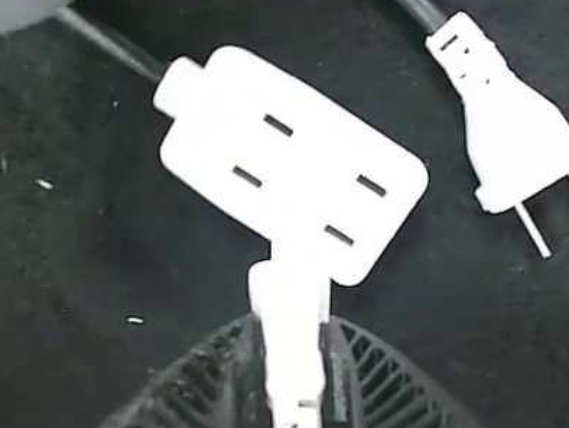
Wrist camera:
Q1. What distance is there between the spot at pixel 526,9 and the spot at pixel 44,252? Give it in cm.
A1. Around 12.0 centimetres.

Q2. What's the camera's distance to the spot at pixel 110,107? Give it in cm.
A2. Around 15.0 centimetres.

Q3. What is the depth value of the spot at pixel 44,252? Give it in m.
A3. Around 0.157 metres.

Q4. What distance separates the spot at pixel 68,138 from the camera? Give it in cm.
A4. Around 15.2 centimetres.

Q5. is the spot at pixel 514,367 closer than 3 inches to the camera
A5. No.

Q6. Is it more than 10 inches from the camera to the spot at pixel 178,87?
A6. No.

